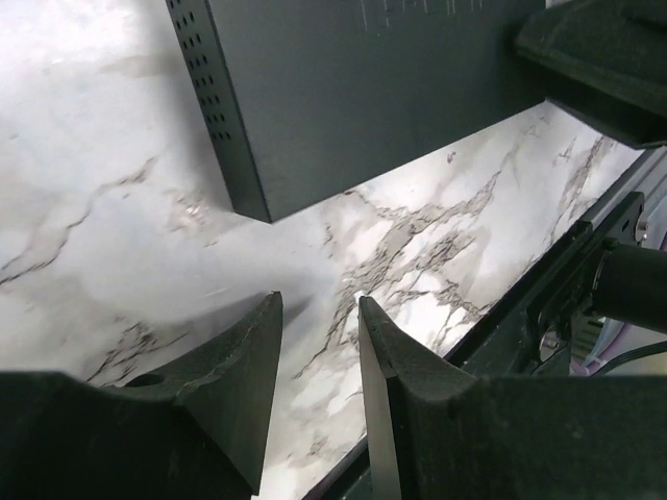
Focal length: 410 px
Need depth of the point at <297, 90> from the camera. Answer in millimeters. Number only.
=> 108
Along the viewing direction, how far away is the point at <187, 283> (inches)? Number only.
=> 5.1
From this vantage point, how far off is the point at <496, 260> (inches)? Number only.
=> 9.8
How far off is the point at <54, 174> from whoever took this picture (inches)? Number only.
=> 4.0
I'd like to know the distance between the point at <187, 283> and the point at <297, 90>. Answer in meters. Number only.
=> 0.069
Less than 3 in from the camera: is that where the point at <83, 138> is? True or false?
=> False
